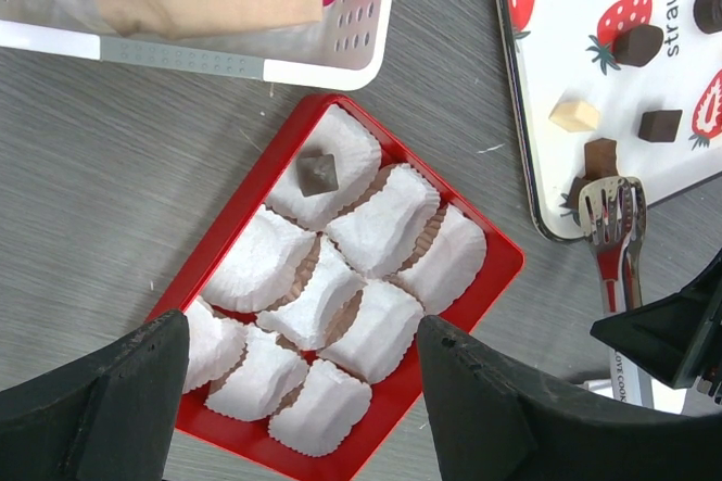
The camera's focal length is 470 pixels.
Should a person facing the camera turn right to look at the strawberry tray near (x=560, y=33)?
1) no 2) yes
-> 1)
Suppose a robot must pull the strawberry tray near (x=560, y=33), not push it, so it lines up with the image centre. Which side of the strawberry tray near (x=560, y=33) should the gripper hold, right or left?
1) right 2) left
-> 2)
